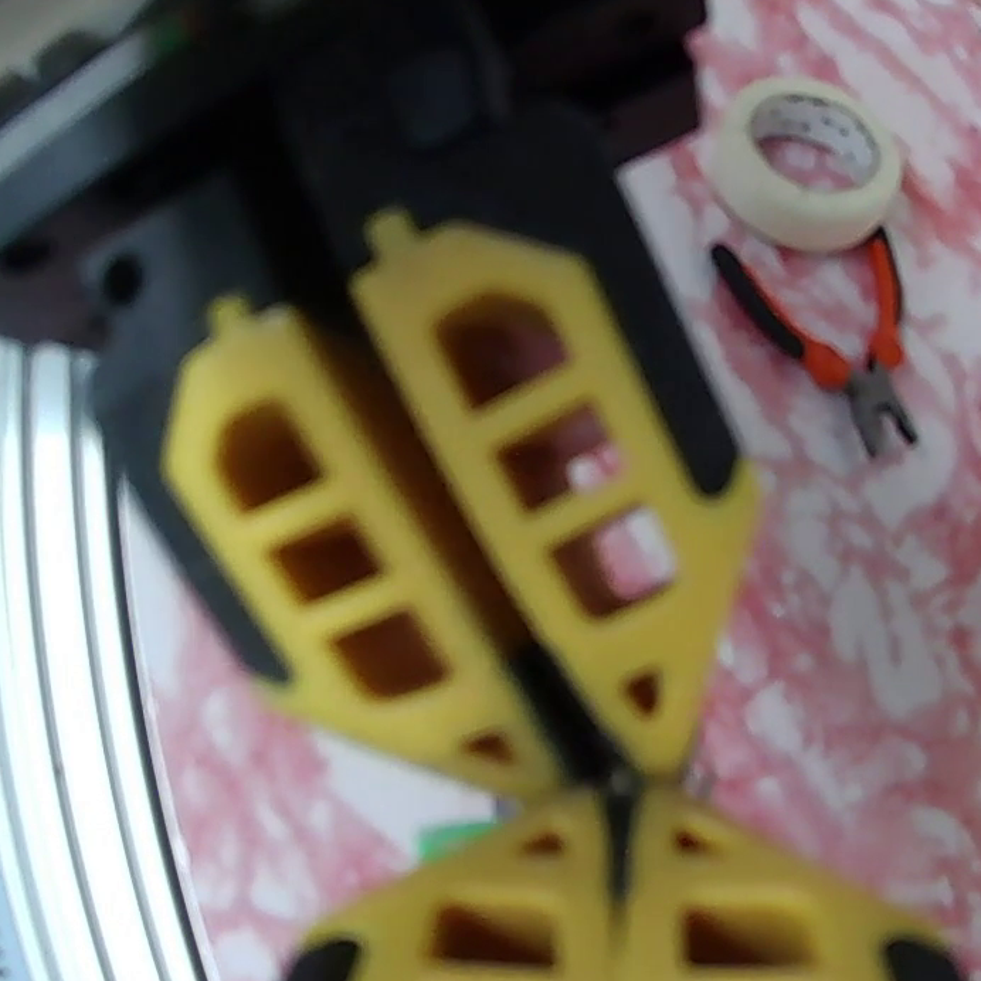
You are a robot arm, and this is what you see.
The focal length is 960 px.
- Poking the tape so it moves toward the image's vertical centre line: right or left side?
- right
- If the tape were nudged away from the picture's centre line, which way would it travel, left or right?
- right
